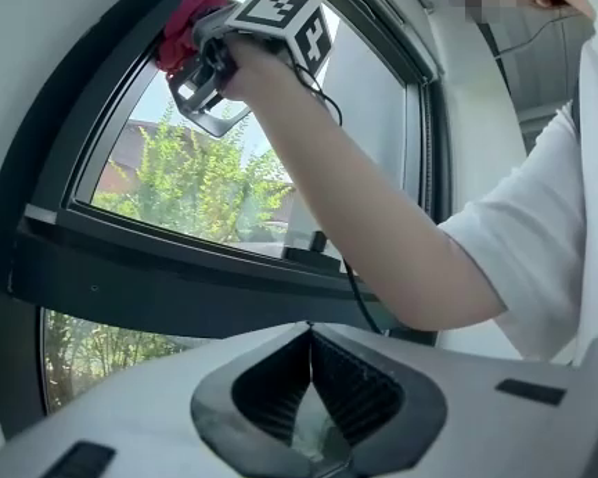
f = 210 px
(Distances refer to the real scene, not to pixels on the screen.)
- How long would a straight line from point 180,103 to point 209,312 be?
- Around 21 centimetres.
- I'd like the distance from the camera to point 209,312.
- Maybe 21 centimetres.
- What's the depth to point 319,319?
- 29 centimetres, roughly.
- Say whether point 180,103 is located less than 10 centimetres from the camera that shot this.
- No.
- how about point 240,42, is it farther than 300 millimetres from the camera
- No.
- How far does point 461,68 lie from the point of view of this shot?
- Looks like 50 centimetres.
